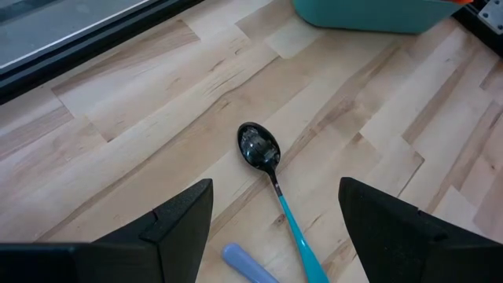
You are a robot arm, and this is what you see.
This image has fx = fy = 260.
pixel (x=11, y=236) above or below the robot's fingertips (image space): below
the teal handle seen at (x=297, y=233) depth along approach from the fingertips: 11.8cm
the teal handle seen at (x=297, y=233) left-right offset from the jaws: 3.4cm to the right
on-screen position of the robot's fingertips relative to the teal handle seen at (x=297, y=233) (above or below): above
